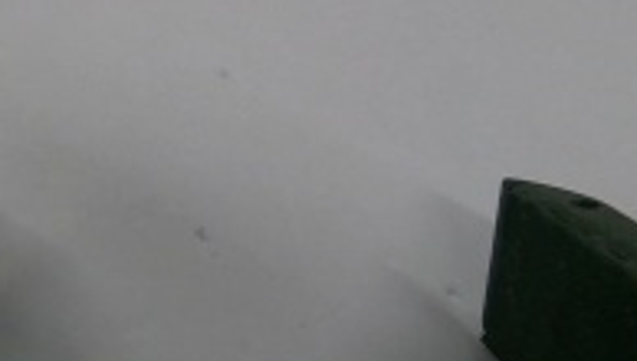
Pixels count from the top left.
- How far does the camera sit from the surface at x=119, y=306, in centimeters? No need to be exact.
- Around 10 cm.
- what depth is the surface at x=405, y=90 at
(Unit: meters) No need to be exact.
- Roughly 0.13 m.
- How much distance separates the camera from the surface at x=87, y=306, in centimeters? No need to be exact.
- It's 10 cm away.
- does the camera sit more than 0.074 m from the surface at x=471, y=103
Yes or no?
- yes
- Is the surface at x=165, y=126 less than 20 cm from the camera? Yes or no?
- yes
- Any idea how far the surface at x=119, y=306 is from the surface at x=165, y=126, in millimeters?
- 32 mm or so.
